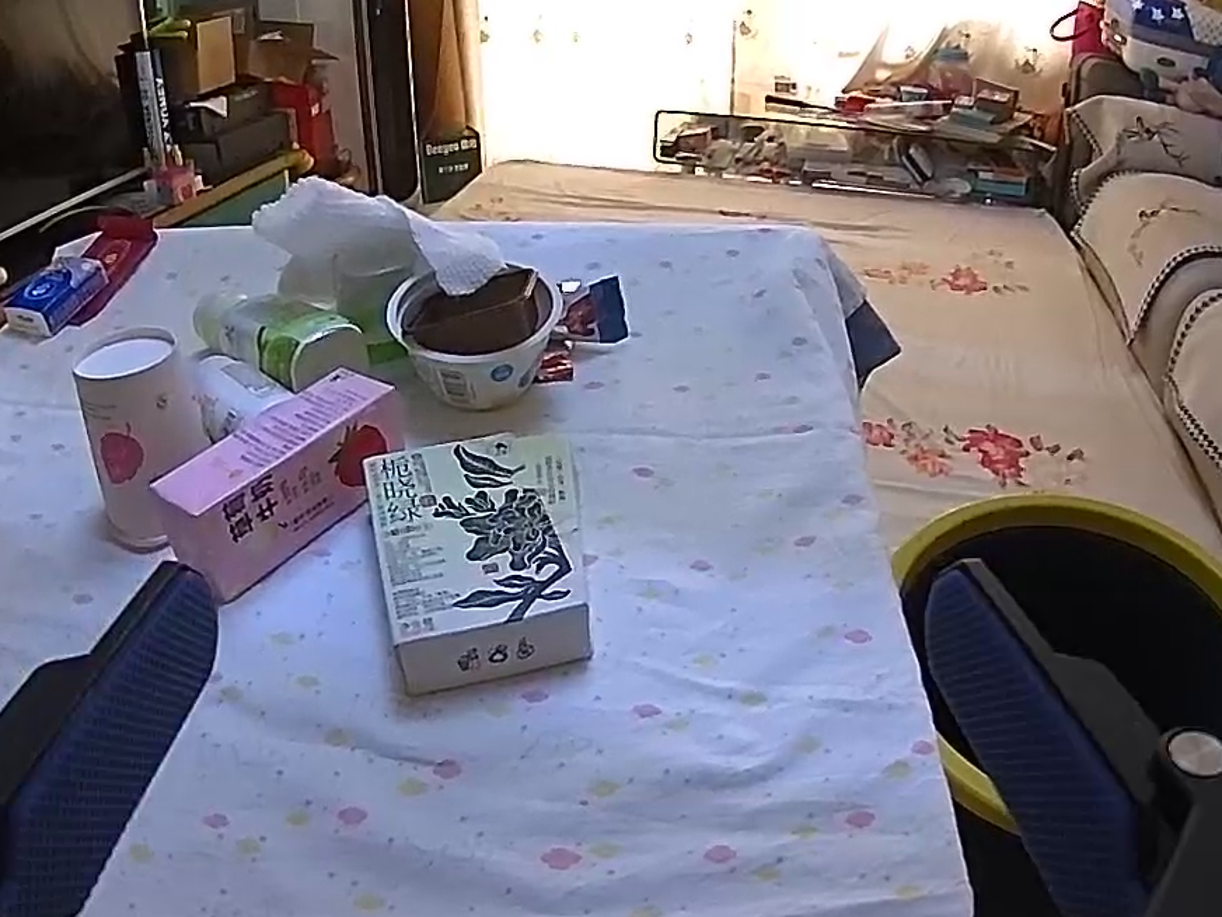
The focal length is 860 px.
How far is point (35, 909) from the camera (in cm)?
5.5
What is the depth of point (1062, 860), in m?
0.066
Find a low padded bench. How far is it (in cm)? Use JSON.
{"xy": [957, 313], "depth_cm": 171.4}
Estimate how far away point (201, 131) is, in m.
2.108
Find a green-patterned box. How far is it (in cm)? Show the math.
Pixel: (481, 565)
Edge pixels: (381, 577), (581, 546)
Apparent size = √((581 - 381)² + (577 - 546)²) = 202 px
Real size ≈ 7.7 cm
Depth = focal length · real size / apparent size = 860 · 7.7 / 202 = 32.8 cm
